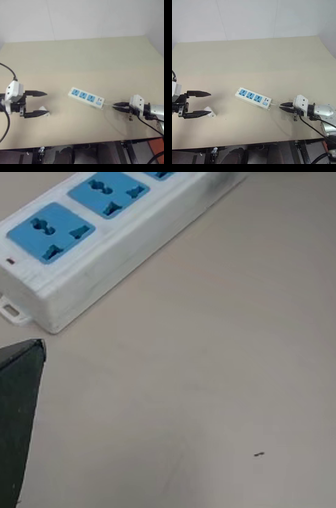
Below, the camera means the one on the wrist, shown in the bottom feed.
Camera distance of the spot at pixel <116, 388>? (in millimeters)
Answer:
226 mm
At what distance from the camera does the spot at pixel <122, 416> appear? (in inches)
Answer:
8.6 in
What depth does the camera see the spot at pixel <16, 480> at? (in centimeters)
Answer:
8.5 cm
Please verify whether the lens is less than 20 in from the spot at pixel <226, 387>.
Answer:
Yes
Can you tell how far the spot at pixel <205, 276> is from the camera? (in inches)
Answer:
10.4 in
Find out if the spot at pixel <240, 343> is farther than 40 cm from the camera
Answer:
No
